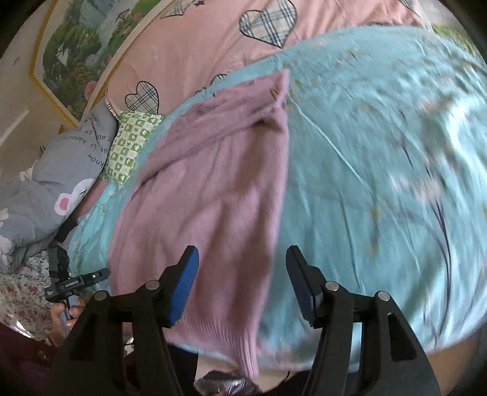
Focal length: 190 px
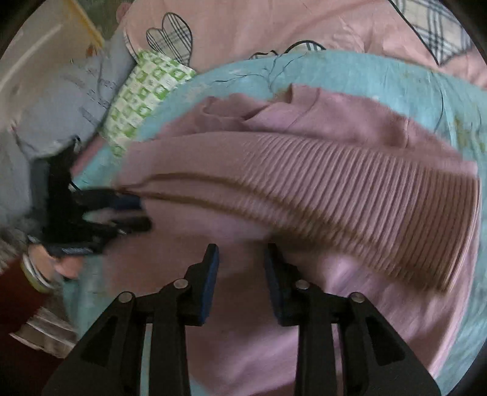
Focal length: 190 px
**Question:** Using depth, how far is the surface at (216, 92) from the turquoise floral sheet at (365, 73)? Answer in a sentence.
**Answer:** It comes to 25.4 centimeters.

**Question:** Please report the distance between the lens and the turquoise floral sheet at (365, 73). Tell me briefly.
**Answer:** 16.3 centimeters or so.

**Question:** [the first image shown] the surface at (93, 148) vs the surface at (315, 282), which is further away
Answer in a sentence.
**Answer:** The surface at (93, 148) is further away.

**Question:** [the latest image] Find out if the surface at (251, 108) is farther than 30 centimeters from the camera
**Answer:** no

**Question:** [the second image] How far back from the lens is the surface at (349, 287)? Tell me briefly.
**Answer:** Around 8.3 centimeters.

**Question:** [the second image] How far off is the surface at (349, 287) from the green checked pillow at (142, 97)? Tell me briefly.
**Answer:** Around 59.6 centimeters.

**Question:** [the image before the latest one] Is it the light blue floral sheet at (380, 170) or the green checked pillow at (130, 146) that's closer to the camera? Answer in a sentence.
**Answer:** The light blue floral sheet is the nearer one.

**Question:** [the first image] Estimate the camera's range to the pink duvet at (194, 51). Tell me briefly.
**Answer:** Somewhere near 47.8 centimeters.

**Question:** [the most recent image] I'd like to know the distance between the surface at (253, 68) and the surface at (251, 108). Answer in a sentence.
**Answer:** My estimate is 17.3 centimeters.

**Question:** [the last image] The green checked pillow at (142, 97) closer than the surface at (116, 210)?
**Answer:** no

